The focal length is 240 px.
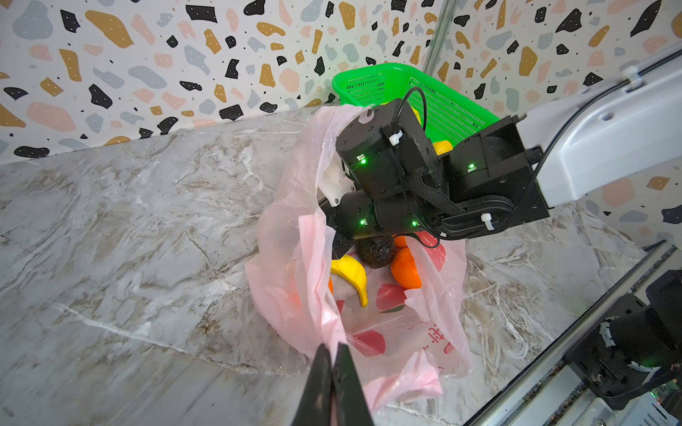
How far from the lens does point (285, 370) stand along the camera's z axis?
1.007 ft

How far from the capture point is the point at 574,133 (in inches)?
6.13

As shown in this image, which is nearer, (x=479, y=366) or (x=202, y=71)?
(x=479, y=366)

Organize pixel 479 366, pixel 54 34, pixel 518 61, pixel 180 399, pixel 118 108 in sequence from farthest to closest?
pixel 518 61 → pixel 118 108 → pixel 54 34 → pixel 479 366 → pixel 180 399

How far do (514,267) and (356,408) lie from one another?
1.572 ft

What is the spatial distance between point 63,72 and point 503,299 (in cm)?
85.8

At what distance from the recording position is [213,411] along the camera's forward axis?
0.28 metres

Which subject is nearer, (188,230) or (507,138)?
(507,138)

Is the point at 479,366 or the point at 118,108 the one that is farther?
the point at 118,108

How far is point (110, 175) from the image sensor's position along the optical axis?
0.47 m

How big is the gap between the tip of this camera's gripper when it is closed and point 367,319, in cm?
27.1

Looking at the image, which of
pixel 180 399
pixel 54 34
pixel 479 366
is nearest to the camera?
pixel 180 399

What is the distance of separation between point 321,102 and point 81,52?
517mm

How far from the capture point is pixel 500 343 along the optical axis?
13.74 inches

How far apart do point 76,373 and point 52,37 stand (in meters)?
0.51

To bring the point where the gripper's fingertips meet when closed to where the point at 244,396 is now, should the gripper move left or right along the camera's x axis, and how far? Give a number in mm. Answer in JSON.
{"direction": "left", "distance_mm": 110}

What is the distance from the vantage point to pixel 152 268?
14.53 inches

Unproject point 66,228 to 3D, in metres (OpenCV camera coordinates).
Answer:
(-0.447, 0.004, 0.396)

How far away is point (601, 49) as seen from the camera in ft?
1.64

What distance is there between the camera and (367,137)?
0.620 ft

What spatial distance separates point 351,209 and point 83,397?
14.51 inches

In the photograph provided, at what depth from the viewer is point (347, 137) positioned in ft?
0.69

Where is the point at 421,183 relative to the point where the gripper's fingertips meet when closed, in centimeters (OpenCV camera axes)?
(7.2, -8.4, 10.9)

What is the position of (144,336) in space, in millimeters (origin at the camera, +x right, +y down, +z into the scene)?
(-254, 137, 315)

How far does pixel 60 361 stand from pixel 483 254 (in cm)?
63.3

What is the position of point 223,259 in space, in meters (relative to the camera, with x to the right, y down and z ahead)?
(-0.183, 0.052, 0.388)

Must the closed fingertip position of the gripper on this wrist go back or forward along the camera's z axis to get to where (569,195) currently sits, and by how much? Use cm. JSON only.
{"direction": "forward", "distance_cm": 8.0}
